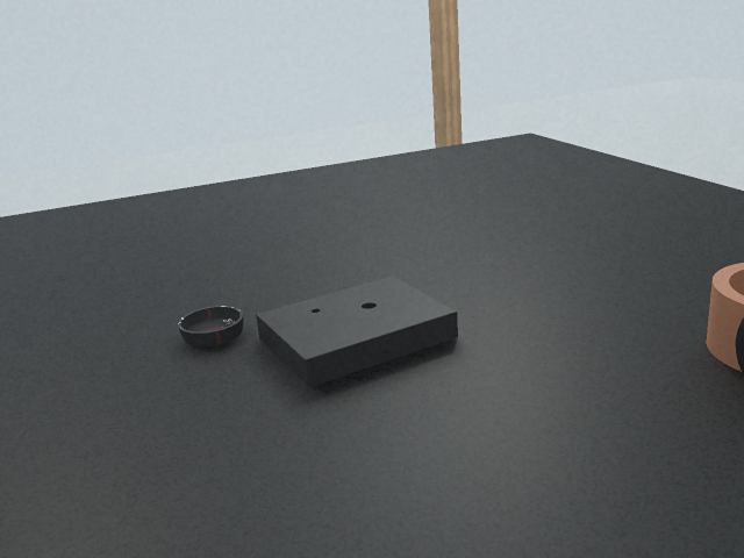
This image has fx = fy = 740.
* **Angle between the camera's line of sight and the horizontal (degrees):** 22°
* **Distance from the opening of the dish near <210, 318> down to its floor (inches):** 0.4 inches
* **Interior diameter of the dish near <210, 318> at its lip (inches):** 1.9 inches
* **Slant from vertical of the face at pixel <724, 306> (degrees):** 0°
